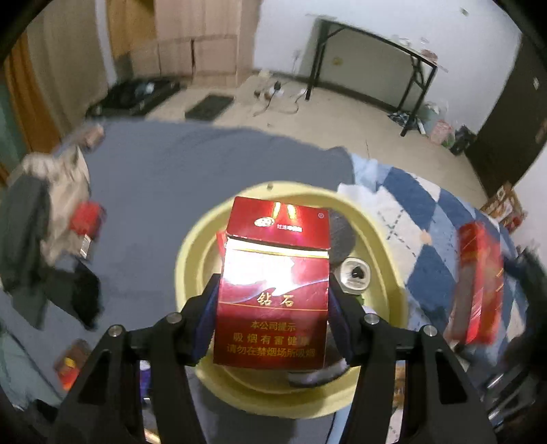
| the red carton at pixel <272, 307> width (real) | 50 mm |
